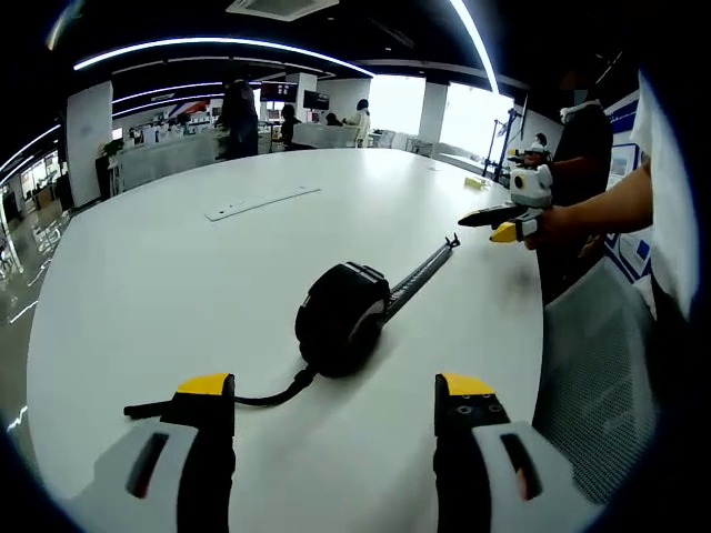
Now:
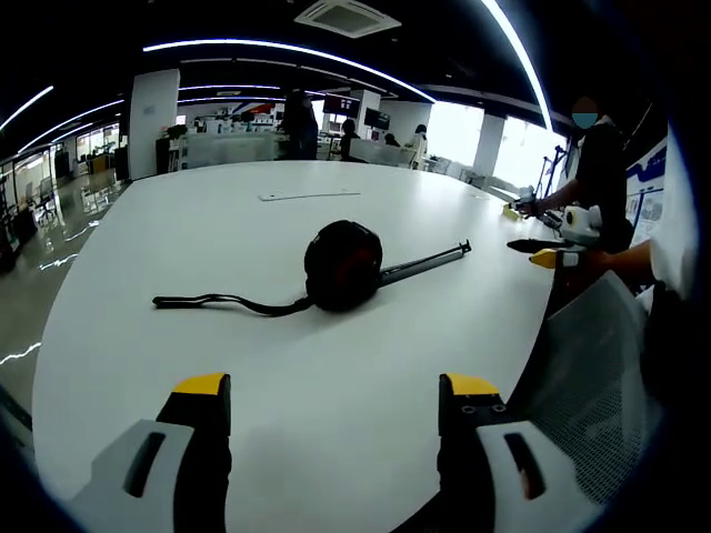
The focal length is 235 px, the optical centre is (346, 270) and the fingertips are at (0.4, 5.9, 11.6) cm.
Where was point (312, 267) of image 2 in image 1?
[307, 331]
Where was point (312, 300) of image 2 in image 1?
[315, 369]
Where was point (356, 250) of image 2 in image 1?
[363, 305]
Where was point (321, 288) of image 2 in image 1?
[323, 357]
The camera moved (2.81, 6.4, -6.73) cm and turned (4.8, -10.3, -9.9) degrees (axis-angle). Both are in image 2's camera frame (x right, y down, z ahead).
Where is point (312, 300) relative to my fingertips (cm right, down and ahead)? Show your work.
Match in image 1: (315, 369)
Lens distortion: small
With the camera's turn undone = (315, 369) rotated by (-4.8, 10.3, 9.9) degrees = (338, 388)
Disparity in y = 388 - 300 = 88 px
Pixels from centre = 388 - 270 = 118 px
Depth = (focal length * move down - pixels from centre * move ahead) / disparity = (235 * 6.4 - 118 * (-6.73)) / 88 = (1504 - (-794.14)) / 88 = 2298.14 / 88 = 26.1 cm
Right of the camera = (x - centre x) * depth / focal length = (312 - 346) * 26.1 / 235 = -3.8 cm
Down from the camera = (y - centre y) * depth / focal length = (300 - 270) * 26.1 / 235 = 3.3 cm
From the fingertips = (right, down, depth) - fingertips = (-3.8, 3.3, 26.1) - (0.4, 5.9, 11.6) = (-4.2, -2.6, 14.5) cm
Would the fingertips close on that exact spot? no
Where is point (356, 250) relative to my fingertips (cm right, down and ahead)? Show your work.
Match in image 1: (363, 305)
Lens distortion: small
With the camera's turn undone = (363, 305) rotated by (-4.8, 10.3, 9.9) degrees = (399, 333)
Disparity in y = 333 - 250 = 83 px
Pixels from centre = 333 - 270 = 63 px
Depth = (focal length * move down - pixels from centre * move ahead) / disparity = (235 * 6.4 - 63 * (-6.73)) / 83 = (1504 - (-423.99)) / 83 = 1927.99 / 83 = 23.2 cm
Right of the camera = (x - centre x) * depth / focal length = (356 - 346) * 23.2 / 235 = 1.0 cm
Down from the camera = (y - centre y) * depth / focal length = (250 - 270) * 23.2 / 235 = -2.0 cm
From the fingertips = (right, down, depth) - fingertips = (1.0, -2.0, 23.2) - (0.4, 5.9, 11.6) = (0.6, -7.9, 11.6) cm
Would the fingertips close on that exact spot? no
